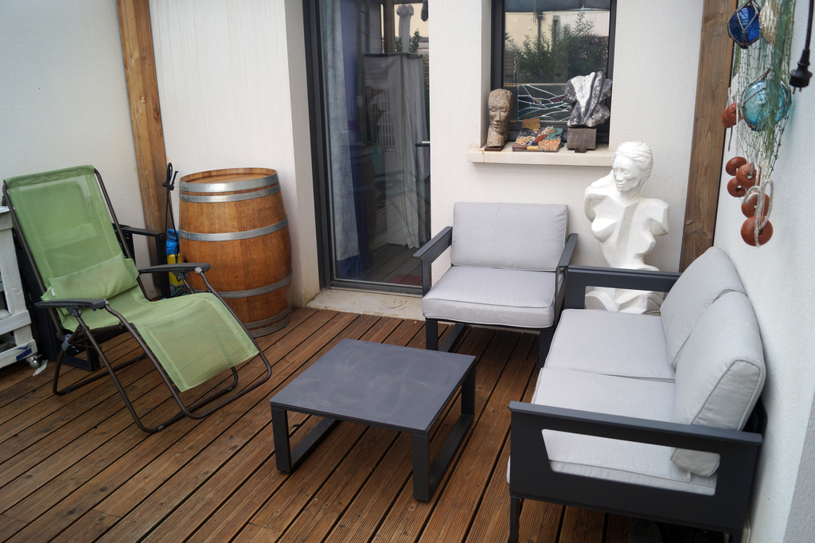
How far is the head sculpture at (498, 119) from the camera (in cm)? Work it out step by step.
Endpoints: (501, 88), (498, 149)
True span: about 33.9 cm
Span in pixels = sqrt((501 - 498)^2 + (149 - 88)^2) = 61 px
Focal length: about 610 px
Distance from the camera = focal length * true span / span in pixels = 610 * 33.9 / 61 = 339.0 cm
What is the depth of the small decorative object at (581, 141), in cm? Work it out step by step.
Endpoints: (566, 139), (595, 139)
True span: about 15.5 cm
Span in pixels = 595 - 566 = 29 px
Distance from the camera = focal length * true span / span in pixels = 610 * 15.5 / 29 = 326.0 cm
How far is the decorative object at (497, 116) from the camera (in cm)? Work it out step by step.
Endpoints: (501, 88), (497, 150)
True span: about 34.5 cm
Span in pixels = sqrt((501 - 497)^2 + (150 - 88)^2) = 62 px
Distance from the camera = focal length * true span / span in pixels = 610 * 34.5 / 62 = 339.4 cm
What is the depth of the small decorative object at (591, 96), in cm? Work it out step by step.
Endpoints: (593, 71), (593, 127)
True span: about 29.4 cm
Span in pixels = 127 - 71 = 56 px
Distance from the camera = focal length * true span / span in pixels = 610 * 29.4 / 56 = 320.2 cm
